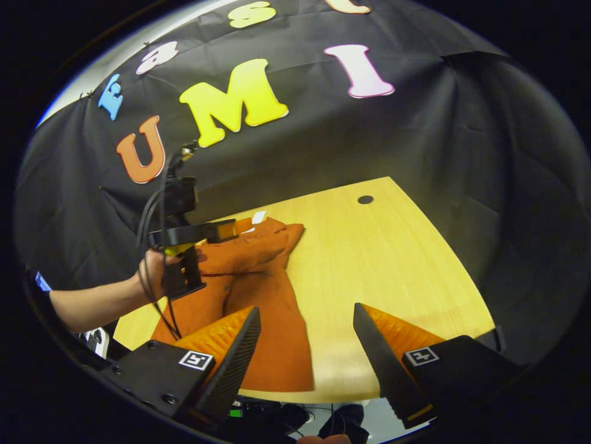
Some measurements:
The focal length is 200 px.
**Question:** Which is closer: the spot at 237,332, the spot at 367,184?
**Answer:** the spot at 237,332

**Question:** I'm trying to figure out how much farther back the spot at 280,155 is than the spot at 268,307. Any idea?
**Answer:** approximately 0.294 m

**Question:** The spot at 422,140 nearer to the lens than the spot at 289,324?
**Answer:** no

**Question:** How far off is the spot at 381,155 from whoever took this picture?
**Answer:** approximately 0.676 m

